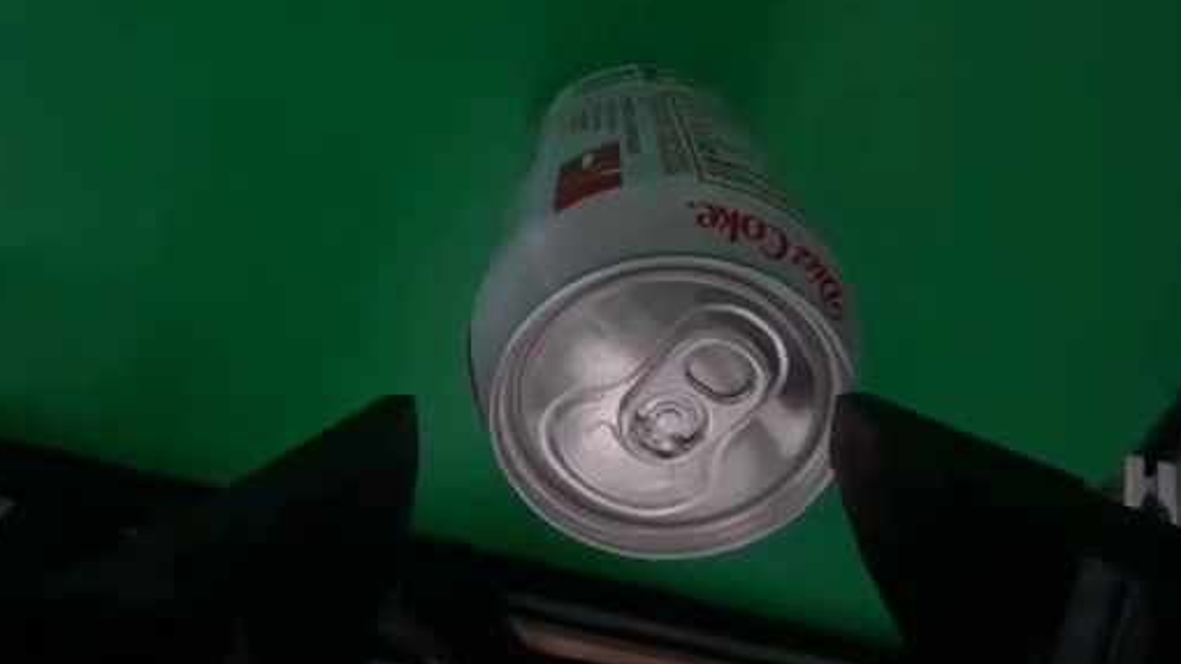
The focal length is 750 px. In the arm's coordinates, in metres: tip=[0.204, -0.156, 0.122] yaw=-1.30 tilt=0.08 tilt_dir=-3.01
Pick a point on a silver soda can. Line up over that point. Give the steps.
Silver soda can: at (650, 393)
Where the gripper would land: (616, 399)
Gap right in the image ≈ 0.005 m
Gap up in the image ≈ 0.001 m
Image right, in the arm's axes = (cos(yaw), sin(yaw)) = (cos(-1.30), sin(-1.30)) = (0.267, -0.964)
Image up, in the arm's axes = (-sin(yaw), cos(yaw)) = (0.964, 0.267)
Move = gap right * image right + gap up * image up = 0.005 * (0.267, -0.964) + 0.001 * (0.964, 0.267) = (0.002, -0.005) m
Goal = tip + move = (0.204, -0.156) + (0.002, -0.005) = (0.206, -0.161) m
Length of the move = sqrt(0.002^2 + (-0.005)^2) = 0.005 m
Lined up to begin with (within 0.02 m)? 0.005 < 0.02, so yes
